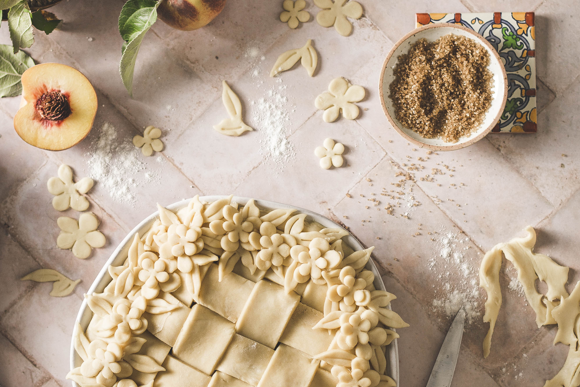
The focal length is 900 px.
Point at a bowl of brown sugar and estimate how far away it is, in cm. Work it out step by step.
Location: (443, 86)
Edges: (383, 68), (504, 103)
Size in pixels = √((504 − 383)² + (103 − 68)²) = 126 px
Actual size ≈ 10.3 cm
Distance = focal length × actual size ÷ size in pixels = 900 × 10.3 ÷ 126 = 73.6 cm
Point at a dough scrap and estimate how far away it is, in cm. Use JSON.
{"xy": [547, 314], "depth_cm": 76.9}
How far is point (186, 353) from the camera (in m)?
0.69
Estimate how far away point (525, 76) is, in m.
0.77
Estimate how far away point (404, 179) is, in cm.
78.3
